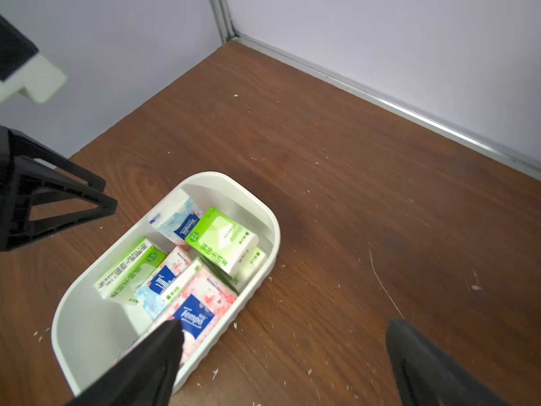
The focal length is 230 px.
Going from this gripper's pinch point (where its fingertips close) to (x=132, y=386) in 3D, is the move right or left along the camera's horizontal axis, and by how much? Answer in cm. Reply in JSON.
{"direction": "left", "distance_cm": 4.4}

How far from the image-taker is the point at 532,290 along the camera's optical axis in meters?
0.258

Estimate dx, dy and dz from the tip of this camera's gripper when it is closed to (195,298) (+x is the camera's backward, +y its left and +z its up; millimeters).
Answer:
(-142, 83, -41)

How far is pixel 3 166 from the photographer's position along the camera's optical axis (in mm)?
164

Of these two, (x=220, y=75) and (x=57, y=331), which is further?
(x=220, y=75)

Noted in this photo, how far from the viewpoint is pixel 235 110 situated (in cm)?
48.2

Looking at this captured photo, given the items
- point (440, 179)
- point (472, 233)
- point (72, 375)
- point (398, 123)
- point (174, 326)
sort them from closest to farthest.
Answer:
1. point (174, 326)
2. point (72, 375)
3. point (472, 233)
4. point (440, 179)
5. point (398, 123)

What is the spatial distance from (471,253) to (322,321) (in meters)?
0.207

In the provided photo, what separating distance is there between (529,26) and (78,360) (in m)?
0.598

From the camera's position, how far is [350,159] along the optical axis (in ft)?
1.252

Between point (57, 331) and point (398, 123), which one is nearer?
point (57, 331)

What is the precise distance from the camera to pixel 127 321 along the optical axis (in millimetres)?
296

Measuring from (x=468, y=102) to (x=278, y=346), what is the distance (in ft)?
1.353

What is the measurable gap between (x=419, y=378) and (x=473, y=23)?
15.29 inches

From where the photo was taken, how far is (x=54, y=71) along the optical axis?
0.169 m

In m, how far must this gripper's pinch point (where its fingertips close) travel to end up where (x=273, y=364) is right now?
0.201

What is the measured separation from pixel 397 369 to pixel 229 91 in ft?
1.769

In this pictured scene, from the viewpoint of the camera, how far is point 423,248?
29.7cm

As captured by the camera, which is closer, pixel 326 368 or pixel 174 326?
pixel 174 326

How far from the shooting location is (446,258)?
28.7 centimetres

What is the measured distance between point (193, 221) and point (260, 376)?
19.0 cm

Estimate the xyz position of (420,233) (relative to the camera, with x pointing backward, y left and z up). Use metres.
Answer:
(-0.307, -0.203, -0.039)

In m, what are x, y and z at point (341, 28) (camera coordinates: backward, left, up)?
(-0.402, -0.125, 0.287)

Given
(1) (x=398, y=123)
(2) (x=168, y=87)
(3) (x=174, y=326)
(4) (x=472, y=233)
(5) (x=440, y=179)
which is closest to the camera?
(3) (x=174, y=326)

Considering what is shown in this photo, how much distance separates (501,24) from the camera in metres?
0.263

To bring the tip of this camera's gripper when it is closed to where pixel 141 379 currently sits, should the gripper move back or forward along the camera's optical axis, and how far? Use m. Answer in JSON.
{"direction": "back", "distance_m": 0.027}

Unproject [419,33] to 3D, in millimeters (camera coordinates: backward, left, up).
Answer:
(-325, -213, 226)
